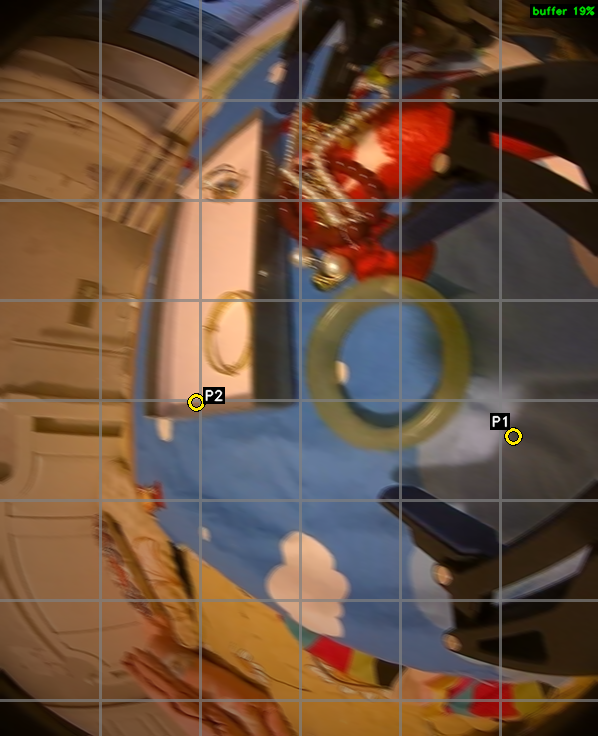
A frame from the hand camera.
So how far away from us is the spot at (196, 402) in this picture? Depth: 23.2 centimetres.
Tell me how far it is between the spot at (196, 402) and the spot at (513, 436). Approximately 22.8 centimetres.
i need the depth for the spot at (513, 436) 8.9 centimetres.
